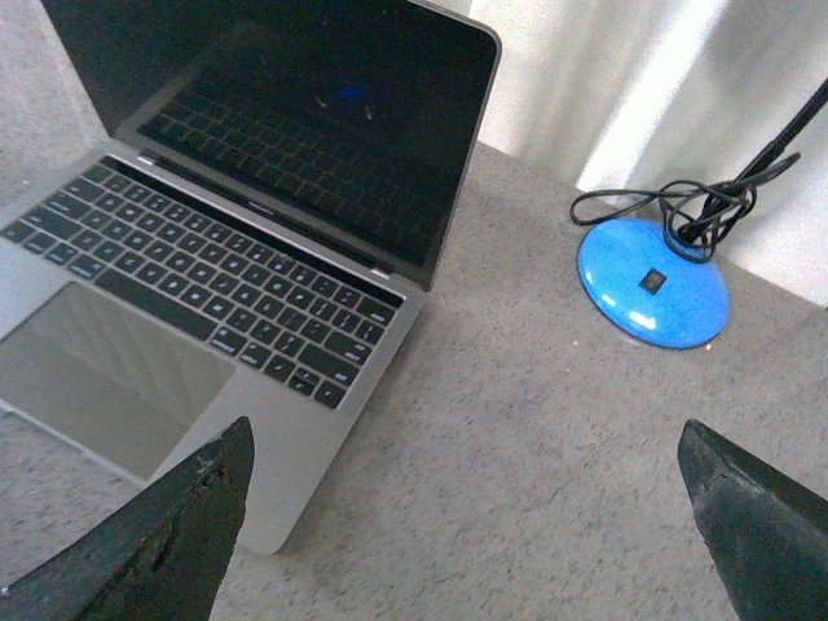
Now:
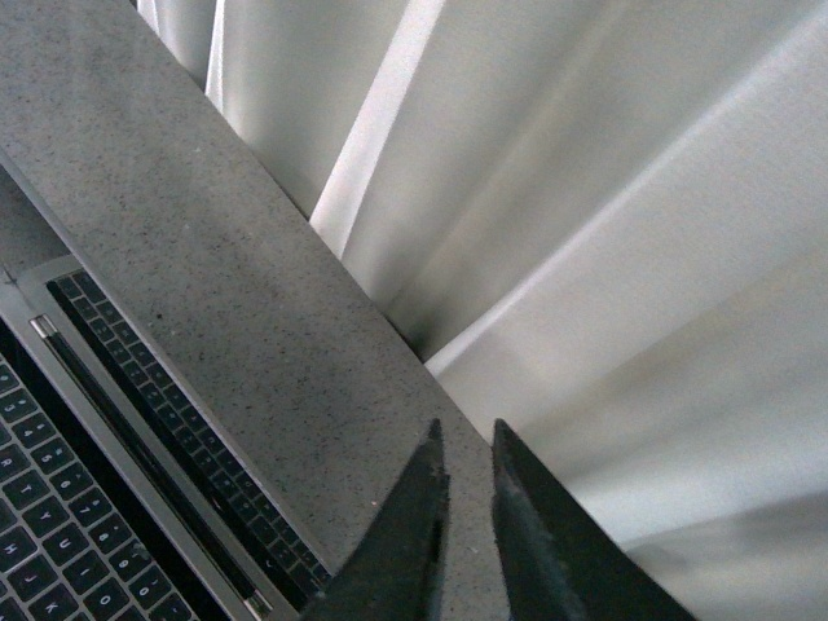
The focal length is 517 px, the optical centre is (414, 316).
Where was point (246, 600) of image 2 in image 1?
[372, 269]
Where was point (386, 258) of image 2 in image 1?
hidden
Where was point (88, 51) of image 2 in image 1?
out of view
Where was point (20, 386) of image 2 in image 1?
[151, 192]
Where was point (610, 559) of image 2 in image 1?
on the gripper
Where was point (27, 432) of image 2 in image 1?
[173, 213]
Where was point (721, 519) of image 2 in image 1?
[695, 67]
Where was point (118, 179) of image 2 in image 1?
hidden
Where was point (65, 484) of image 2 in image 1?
[214, 234]
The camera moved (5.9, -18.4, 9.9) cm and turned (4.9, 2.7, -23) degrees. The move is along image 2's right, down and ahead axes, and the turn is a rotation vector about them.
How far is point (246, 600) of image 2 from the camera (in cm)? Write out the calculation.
Match in image 1: (372, 269)
Lens distortion: small
With the camera's turn undone = (372, 269) rotated by (-4.9, -2.7, 23) degrees = (361, 295)
Disparity in y = 295 - 600 = -305 px
Pixels from centre = 295 - 316 = -21 px
Depth = (focal length * move down - pixels from centre * move ahead) / disparity = (517 * (-18.4) - (-21) * 9.9) / (-305) = (-9512.8 - (-207.9)) / (-305) = -9304.9 / (-305) = 30.5 cm
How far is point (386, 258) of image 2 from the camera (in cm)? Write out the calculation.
Match in image 1: hidden, so can't triangulate
Estimated depth ≈ 44.2 cm
